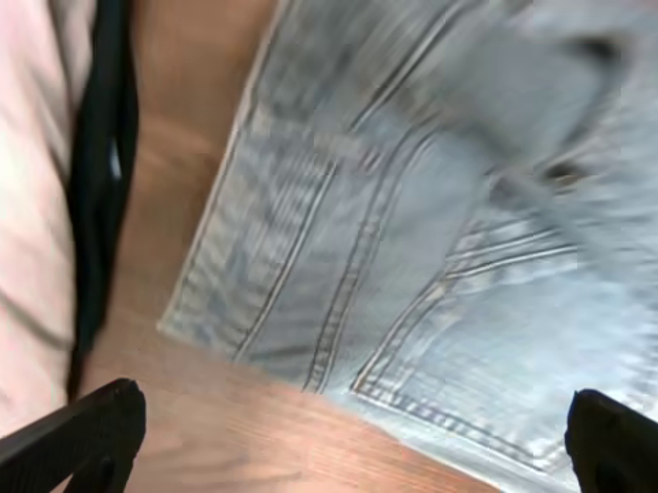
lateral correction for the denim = Right
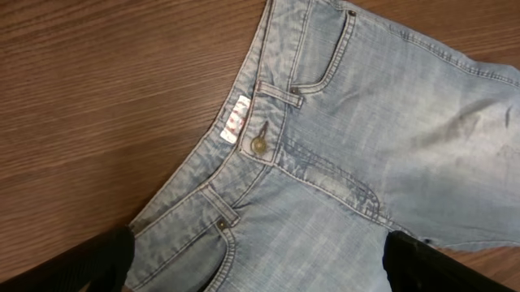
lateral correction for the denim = Right
